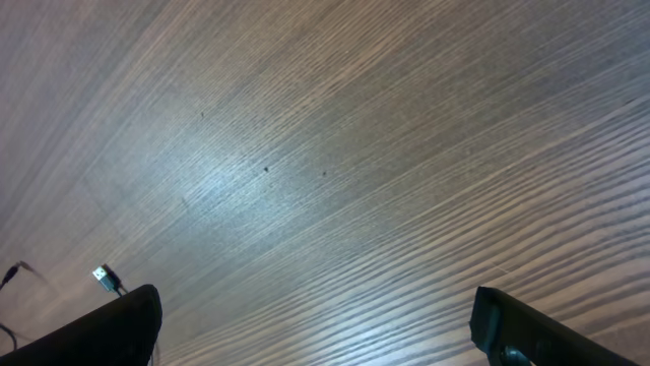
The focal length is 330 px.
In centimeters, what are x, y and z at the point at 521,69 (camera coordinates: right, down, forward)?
(13.7, -7.7, 22.4)

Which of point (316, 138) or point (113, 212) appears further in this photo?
point (113, 212)

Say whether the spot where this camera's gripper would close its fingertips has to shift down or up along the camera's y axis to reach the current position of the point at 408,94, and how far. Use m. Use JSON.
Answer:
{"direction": "up", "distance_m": 0.102}

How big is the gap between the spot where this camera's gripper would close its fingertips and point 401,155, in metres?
0.186

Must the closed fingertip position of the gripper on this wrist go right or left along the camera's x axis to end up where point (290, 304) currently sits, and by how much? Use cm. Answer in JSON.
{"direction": "left", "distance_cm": 3.0}

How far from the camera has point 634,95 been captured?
0.687ft

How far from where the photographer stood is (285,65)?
0.887 feet

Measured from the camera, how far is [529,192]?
0.787 feet

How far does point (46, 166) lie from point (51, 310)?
0.679ft

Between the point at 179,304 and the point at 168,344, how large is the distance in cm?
6.4

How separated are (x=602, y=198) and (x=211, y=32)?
32.8 cm

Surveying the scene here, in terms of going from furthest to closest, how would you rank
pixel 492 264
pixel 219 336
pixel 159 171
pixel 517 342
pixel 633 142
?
1. pixel 219 336
2. pixel 159 171
3. pixel 492 264
4. pixel 633 142
5. pixel 517 342

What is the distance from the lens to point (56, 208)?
0.392 metres

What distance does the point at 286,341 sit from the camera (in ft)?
1.105

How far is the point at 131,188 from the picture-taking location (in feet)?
1.148

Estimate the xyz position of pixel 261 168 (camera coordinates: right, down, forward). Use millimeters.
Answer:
(-55, -13, 299)

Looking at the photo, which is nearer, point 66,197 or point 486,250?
point 486,250

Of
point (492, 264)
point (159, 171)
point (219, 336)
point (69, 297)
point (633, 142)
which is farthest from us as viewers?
point (69, 297)

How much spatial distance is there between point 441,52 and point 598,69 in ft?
0.325

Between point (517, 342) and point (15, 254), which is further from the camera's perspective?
point (15, 254)

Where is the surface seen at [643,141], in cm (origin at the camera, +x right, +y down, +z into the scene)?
(21.0, -2.7, 21.4)

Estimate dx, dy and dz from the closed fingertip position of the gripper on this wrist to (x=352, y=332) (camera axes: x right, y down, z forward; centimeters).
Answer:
(3.0, 10.8, 21.7)

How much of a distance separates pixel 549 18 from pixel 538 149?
8.6 cm

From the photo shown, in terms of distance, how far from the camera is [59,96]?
1.147ft

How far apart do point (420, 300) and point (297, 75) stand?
21.8 centimetres

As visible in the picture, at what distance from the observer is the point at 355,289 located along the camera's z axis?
0.982ft

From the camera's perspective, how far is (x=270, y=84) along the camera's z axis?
27.8cm
